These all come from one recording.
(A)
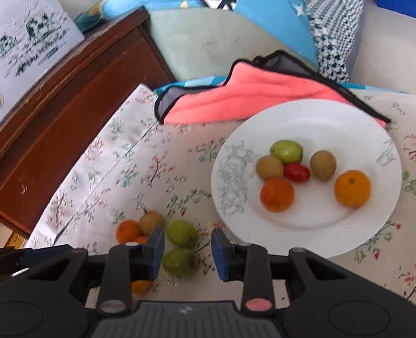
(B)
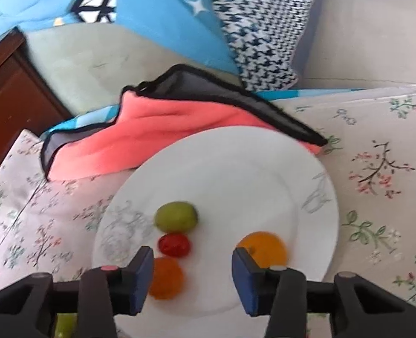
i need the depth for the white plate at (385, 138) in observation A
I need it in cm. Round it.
22 cm.

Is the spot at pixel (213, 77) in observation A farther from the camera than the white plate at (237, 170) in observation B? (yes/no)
Yes.

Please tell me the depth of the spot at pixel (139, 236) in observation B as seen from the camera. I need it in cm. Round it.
27 cm.

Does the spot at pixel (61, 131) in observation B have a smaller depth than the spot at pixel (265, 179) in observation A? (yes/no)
No.

